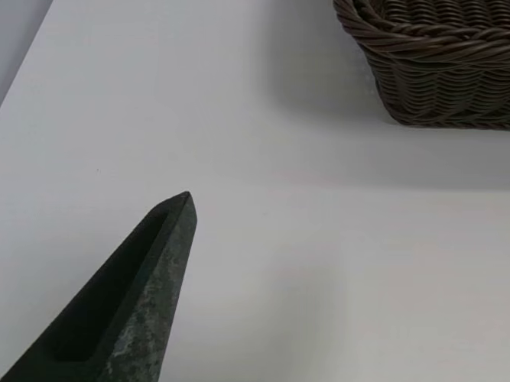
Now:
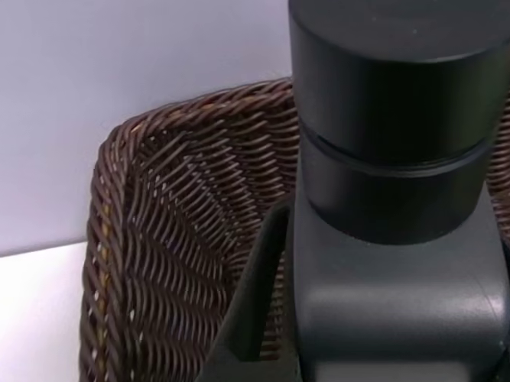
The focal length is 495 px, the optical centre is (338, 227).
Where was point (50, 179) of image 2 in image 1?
out of view
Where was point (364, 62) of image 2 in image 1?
moved
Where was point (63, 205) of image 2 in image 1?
out of view
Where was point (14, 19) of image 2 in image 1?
out of view
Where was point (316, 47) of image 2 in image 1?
out of view
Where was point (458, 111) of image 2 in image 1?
out of view
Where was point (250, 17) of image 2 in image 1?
out of view
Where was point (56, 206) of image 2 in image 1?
out of view
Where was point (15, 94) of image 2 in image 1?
out of view
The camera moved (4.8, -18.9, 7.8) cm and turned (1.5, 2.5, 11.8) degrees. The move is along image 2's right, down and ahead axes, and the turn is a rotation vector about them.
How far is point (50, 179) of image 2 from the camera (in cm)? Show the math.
In image 1: out of view, so can't triangulate
Estimated depth ≈ 28.1 cm
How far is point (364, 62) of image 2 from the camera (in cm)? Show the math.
In image 1: it moved, so can't triangulate
Estimated depth ≈ 7.7 cm
